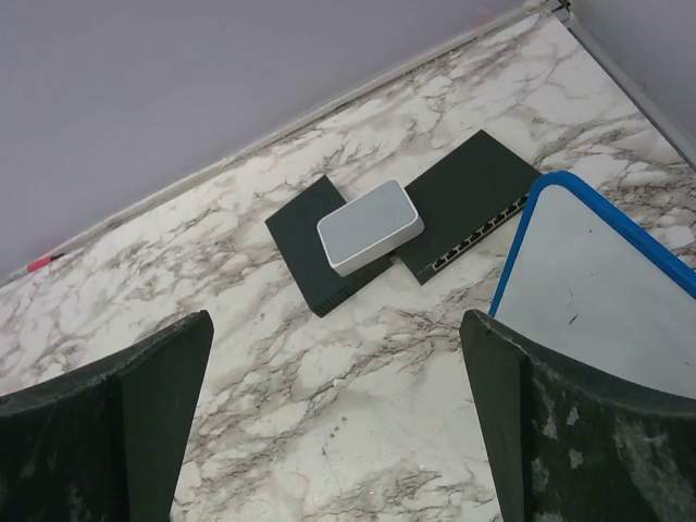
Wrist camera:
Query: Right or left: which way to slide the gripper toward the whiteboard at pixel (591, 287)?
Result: right
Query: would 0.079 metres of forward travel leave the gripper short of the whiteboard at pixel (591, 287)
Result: no
